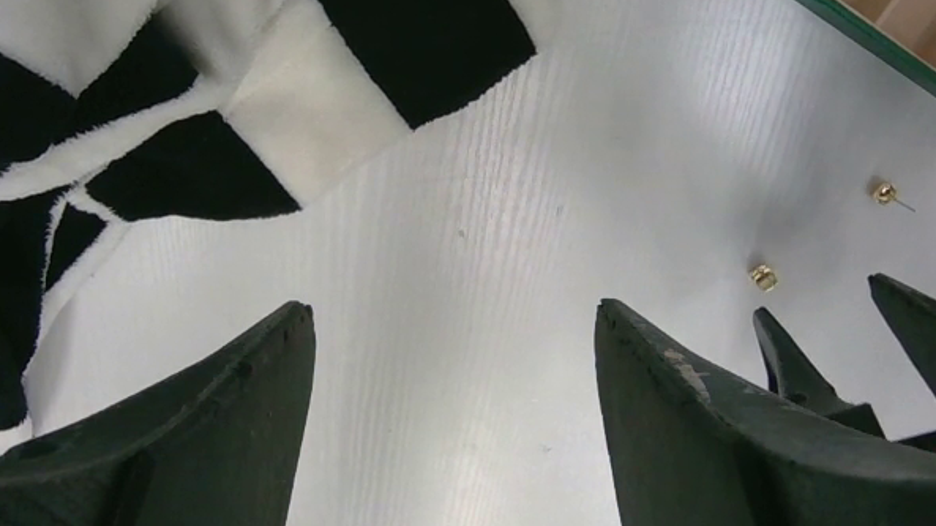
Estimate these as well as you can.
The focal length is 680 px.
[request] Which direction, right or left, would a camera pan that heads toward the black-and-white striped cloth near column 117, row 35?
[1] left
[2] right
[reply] 1
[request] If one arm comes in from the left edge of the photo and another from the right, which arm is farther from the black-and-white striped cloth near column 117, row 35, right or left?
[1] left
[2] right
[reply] 2
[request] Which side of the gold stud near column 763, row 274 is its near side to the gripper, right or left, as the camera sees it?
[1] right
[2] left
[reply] 2
